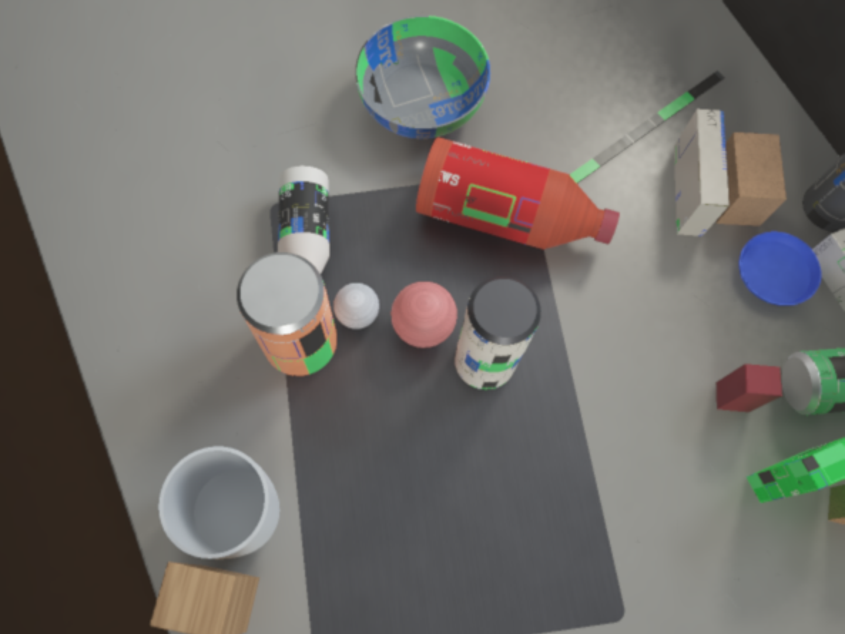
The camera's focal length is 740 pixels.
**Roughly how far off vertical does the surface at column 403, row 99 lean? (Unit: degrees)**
90 deg

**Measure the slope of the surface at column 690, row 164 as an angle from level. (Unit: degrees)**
90 deg

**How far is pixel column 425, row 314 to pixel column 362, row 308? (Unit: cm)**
6 cm

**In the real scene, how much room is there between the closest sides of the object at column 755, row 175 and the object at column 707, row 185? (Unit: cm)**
1 cm

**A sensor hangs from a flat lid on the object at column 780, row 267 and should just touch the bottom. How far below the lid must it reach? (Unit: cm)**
1 cm

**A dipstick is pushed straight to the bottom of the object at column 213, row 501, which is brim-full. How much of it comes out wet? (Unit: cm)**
7 cm

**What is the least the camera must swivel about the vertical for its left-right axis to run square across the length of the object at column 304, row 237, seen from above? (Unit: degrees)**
8 deg

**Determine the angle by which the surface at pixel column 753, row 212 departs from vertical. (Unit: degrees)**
0 deg

